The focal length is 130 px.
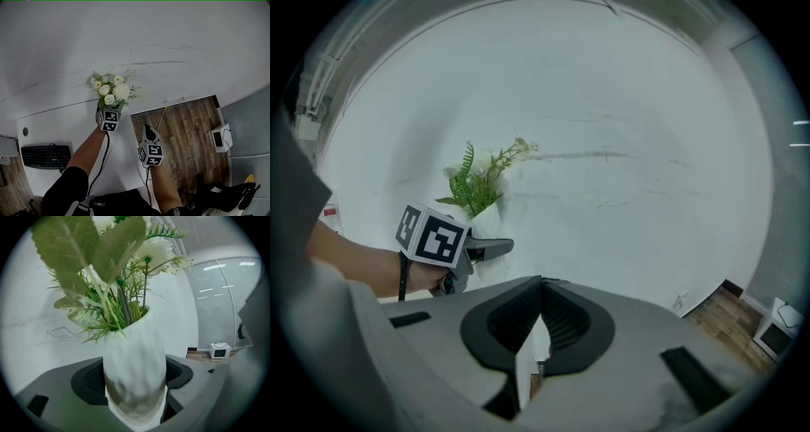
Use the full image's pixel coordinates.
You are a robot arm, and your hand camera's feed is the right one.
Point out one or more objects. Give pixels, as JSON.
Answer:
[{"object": "foliage", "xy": [480, 178]}]

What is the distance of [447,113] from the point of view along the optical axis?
0.974ft

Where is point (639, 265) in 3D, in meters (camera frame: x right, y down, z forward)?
(0.332, 0.177, 0.352)

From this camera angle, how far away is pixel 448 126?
303mm

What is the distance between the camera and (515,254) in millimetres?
341

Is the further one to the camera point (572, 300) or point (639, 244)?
point (639, 244)

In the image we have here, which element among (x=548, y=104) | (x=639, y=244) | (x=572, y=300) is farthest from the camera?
(x=639, y=244)

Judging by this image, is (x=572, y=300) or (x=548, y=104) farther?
(x=548, y=104)

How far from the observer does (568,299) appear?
70 millimetres

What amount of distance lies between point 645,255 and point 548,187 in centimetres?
39.8

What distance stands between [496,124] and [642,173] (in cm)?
45.6

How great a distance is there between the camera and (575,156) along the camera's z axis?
0.317 meters

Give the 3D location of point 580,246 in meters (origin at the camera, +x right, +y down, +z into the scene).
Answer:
(0.109, 0.094, 0.341)

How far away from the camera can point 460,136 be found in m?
0.309

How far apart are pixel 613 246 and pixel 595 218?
109 mm

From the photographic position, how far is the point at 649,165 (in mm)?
320

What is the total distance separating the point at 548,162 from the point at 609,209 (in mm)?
209

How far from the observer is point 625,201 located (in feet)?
1.086
